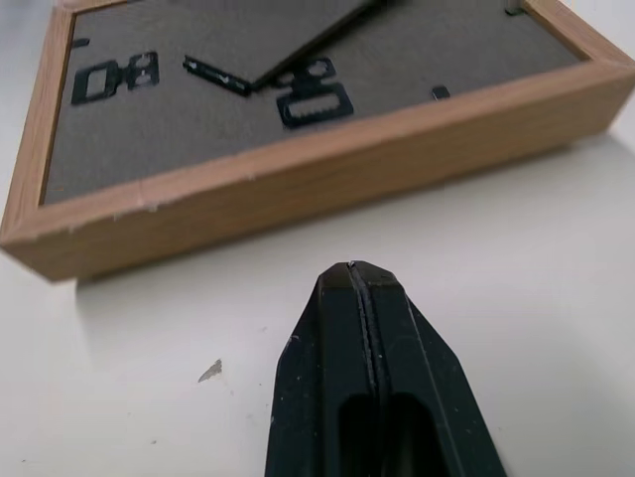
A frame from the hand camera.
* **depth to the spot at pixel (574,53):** 5.5in
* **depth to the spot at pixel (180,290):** 5.2in
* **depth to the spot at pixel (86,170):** 5.3in
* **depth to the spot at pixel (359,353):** 2.5in
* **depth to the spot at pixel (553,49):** 5.7in
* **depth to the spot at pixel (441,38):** 6.2in
